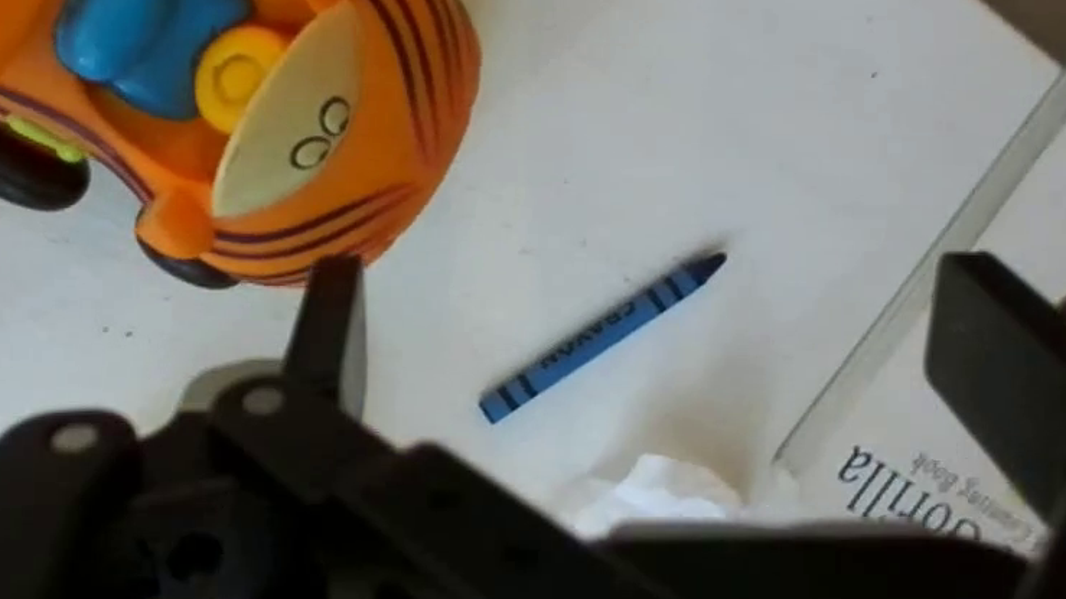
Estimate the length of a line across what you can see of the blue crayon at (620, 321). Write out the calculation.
Real span ≈ 8.4 cm
Edges: (484, 412), (723, 254)
Span in the image = √((723 - 484)² + (412 - 254)²) = 287 px
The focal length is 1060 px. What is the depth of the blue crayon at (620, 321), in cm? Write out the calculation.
Depth = focal length · real span / span in the image = 1060 · 8.4 / 287 = 31.0 cm
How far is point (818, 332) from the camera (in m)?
0.335
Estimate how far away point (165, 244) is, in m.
0.200
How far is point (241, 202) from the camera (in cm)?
19.8
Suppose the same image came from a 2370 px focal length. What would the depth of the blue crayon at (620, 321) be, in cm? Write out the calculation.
Depth = focal length · real span / span in the image = 2370 · 8.4 / 287 = 69.4 cm
